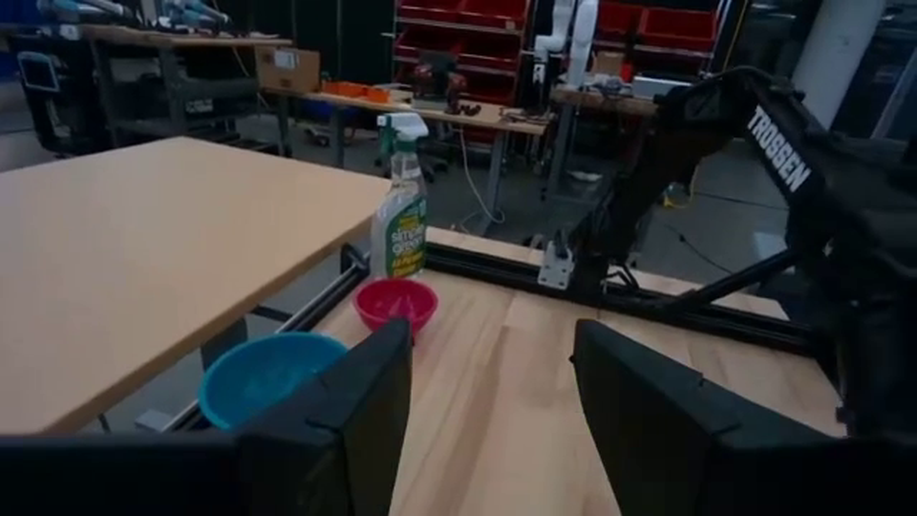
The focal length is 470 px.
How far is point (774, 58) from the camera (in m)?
4.670
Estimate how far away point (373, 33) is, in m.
4.393
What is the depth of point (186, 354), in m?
0.557
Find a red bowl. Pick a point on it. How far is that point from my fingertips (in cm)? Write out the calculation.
Where the fingertips would meet: pixel (504, 344), depth ≈ 11.0 cm
Red bowl: pixel (390, 298), depth ≈ 70.0 cm
Forward = object depth - fingertip depth = 70.0 - 11.0 = 59.0 cm
Right of the fingertips ≈ -11.7 cm
Down from the fingertips ≈ 3.5 cm
Distance = √(forward² + right² + down²) = √(59.0² + (-11.7)² + 3.5²) = 60.3 cm
